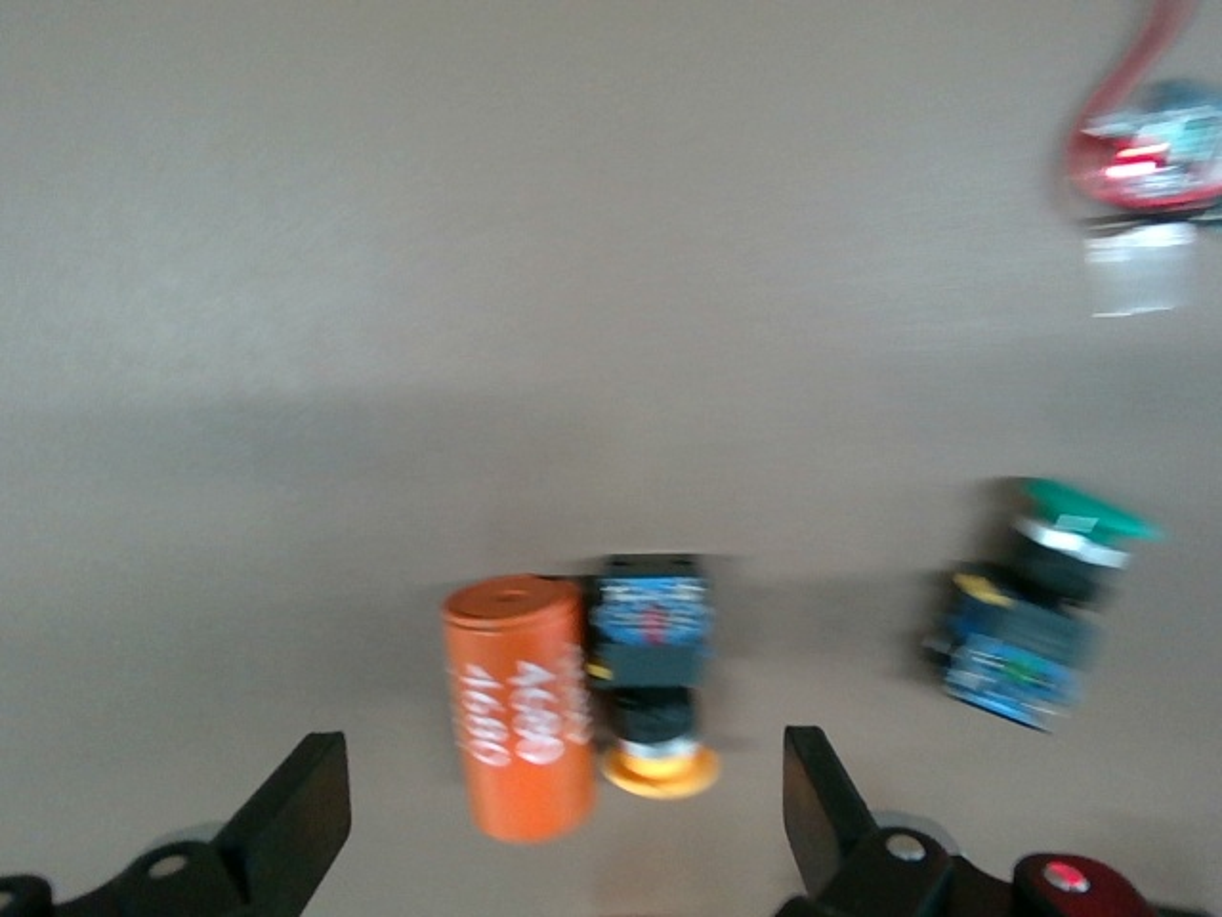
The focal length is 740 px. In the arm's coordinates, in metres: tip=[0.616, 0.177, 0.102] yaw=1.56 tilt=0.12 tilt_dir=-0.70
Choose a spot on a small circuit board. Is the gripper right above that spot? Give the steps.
Small circuit board: pixel (1146, 153)
Where the gripper would land: (605, 608)
Offset right in the picture ≈ 0.168 m
Offset up in the picture ≈ 0.143 m
Picture right, in the arm's axes = (cos(yaw), sin(yaw)) = (cos(1.56), sin(1.56)) = (0.011, 1.000)
Picture up, in the arm's axes = (-sin(yaw), cos(yaw)) = (-1.000, 0.011)
Move = offset right * picture right + offset up * picture up = 0.168 * (0.011, 1.000) + 0.143 * (-1.000, 0.011) = (-0.141, 0.170) m
Target = tip + move = (0.616, 0.177) + (-0.141, 0.170) = (0.475, 0.347) m
Length of the move = sqrt((-0.141)^2 + 0.170^2) = 0.221 m
Lined up (within 0.02 m)? 0.221 >= 0.02, so no
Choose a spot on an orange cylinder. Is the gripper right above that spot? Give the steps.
Orange cylinder: pixel (516, 709)
Where the gripper would land: (605, 608)
Offset right in the picture ≈ -0.029 m
Offset up in the picture ≈ -0.031 m
Picture right, in the arm's axes = (cos(yaw), sin(yaw)) = (cos(1.56), sin(1.56)) = (0.011, 1.000)
Picture up, in the arm's axes = (-sin(yaw), cos(yaw)) = (-1.000, 0.011)
Move = offset right * picture right + offset up * picture up = -0.029 * (0.011, 1.000) + (-0.031) * (-1.000, 0.011) = (0.031, -0.029) m
Target = tip + move = (0.616, 0.177) + (0.031, -0.029) = (0.647, 0.148) m
Length of the move = sqrt(0.031^2 + (-0.029)^2) = 0.042 m
Lined up (within 0.02 m)? 0.042 >= 0.02, so no
